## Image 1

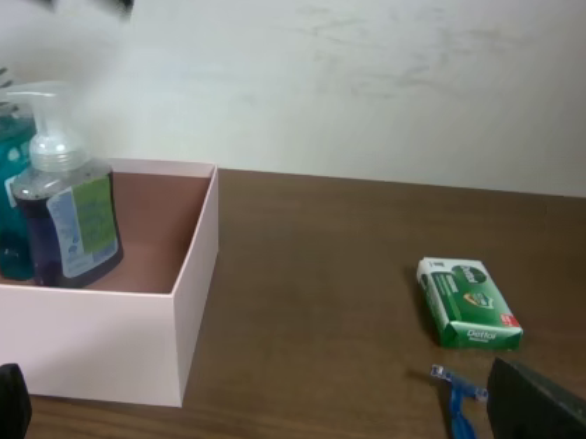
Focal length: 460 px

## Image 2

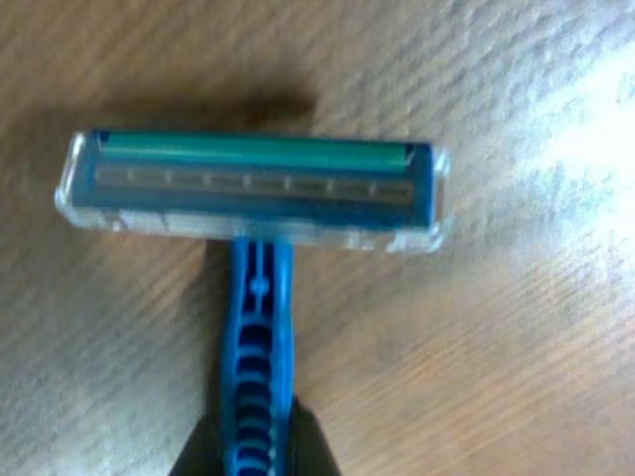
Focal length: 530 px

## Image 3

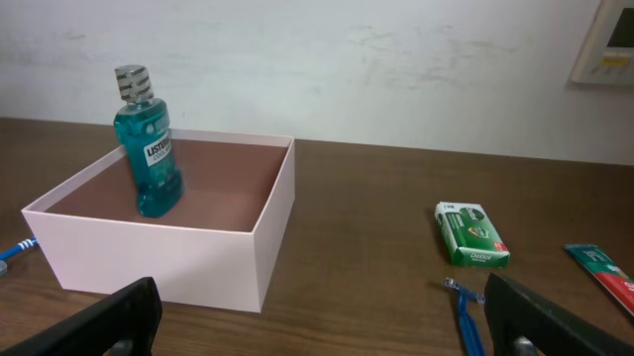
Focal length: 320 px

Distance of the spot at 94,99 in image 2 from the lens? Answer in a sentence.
The scene depth at the spot at 94,99 in image 2 is 6.9 cm.
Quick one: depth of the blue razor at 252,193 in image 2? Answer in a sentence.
The camera sees the blue razor at 252,193 in image 2 at a depth of 6.4 cm.
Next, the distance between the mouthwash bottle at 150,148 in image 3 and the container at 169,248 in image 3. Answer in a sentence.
The distance of the mouthwash bottle at 150,148 in image 3 from the container at 169,248 in image 3 is about 14.9 cm.
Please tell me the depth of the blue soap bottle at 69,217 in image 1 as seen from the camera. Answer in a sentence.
The distance from the camera to the blue soap bottle at 69,217 in image 1 is 32.7 cm.
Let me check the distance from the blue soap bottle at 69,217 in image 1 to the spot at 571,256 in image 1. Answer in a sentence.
distance from the blue soap bottle at 69,217 in image 1 to the spot at 571,256 in image 1 is roughly 48.7 cm
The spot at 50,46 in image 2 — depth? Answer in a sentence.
The picture puts the spot at 50,46 in image 2 at a depth of 6.5 cm.
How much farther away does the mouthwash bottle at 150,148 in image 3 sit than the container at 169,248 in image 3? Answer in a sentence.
Measured from the camera, the mouthwash bottle at 150,148 in image 3 sits behind the container at 169,248 in image 3 by 10.0 cm.
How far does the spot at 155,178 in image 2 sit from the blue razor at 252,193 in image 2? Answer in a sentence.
The actual distance between the blue razor at 252,193 in image 2 and the spot at 155,178 in image 2 is close to 1.2 cm.
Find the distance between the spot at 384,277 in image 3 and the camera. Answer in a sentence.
From where the picture was taken, the spot at 384,277 in image 3 is about 32.9 cm away.
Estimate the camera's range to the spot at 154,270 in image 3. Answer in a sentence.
The distance from the camera to the spot at 154,270 in image 3 is 27.1 cm.
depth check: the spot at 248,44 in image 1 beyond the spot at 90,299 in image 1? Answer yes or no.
Yes
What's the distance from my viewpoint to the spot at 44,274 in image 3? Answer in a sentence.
The picture puts the spot at 44,274 in image 3 at a depth of 31.9 cm.
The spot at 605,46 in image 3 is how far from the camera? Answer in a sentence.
Seen from the camera, the spot at 605,46 in image 3 lies at a depth of 48.2 cm.
